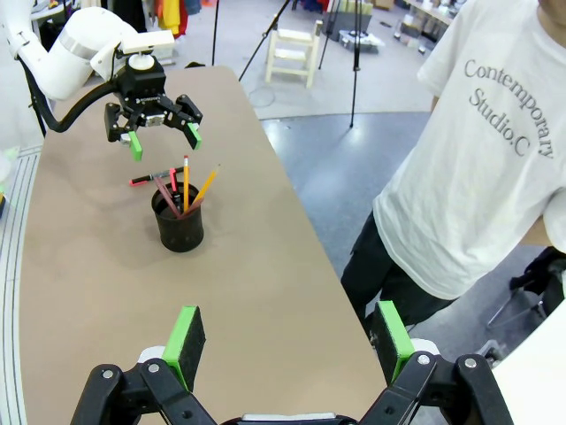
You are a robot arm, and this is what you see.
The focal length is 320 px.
3D dist the spot at pixel (x=291, y=39) to the spot at pixel (x=108, y=306) - 273.2 cm
the spot at pixel (x=311, y=42) camera range - 255.9 cm
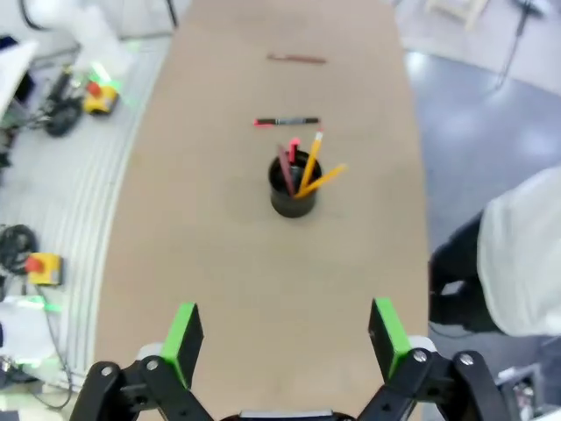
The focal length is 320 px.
3D dist the spot at pixel (x=504, y=261) to the spot at pixel (x=405, y=198) - 27.1 cm
the spot at pixel (x=268, y=60) camera range - 67.3 cm
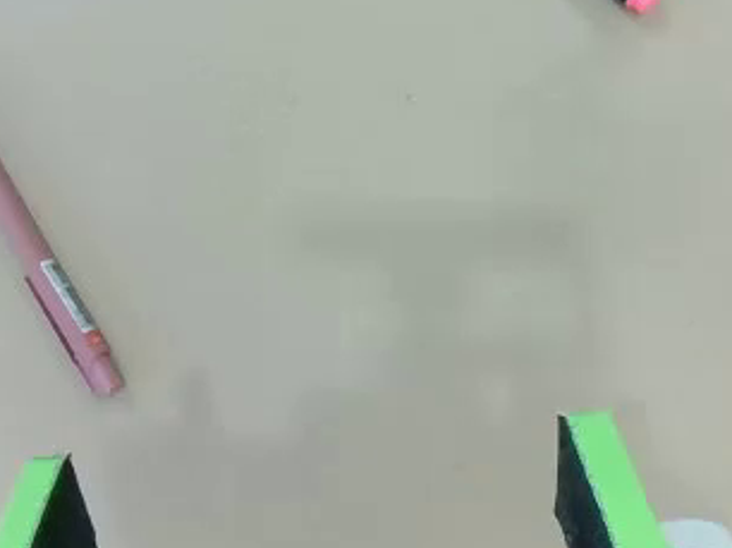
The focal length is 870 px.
3D dist the spot at pixel (x=61, y=288) to the spot at pixel (x=465, y=352) - 12.3 cm
the spot at pixel (x=106, y=321) camera range - 25.8 cm
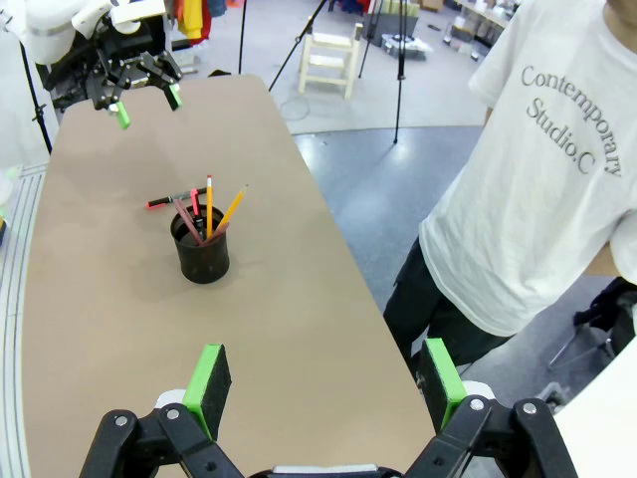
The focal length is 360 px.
3D dist the spot at pixel (x=413, y=91) to the spot at pixel (x=342, y=166) - 150.3 cm
the spot at pixel (x=413, y=91) camera range - 310.9 cm
